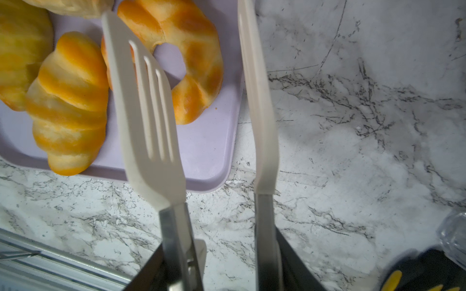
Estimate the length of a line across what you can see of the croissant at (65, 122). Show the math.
Physical size ≈ 12.9 cm
Edges: (62, 174), (71, 32)
Size in pixels = √((71 - 62)² + (174 - 32)²) = 142 px
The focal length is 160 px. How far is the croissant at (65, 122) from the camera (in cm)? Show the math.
Distance from the camera = focal length · physical size / size in pixels = 160 · 12.9 / 142 = 14.5 cm
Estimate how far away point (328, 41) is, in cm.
15.3
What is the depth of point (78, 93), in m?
0.146
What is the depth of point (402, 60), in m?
0.155
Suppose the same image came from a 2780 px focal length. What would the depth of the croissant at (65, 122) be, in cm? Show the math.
Distance from the camera = focal length · physical size / size in pixels = 2780 · 12.9 / 142 = 252.5 cm
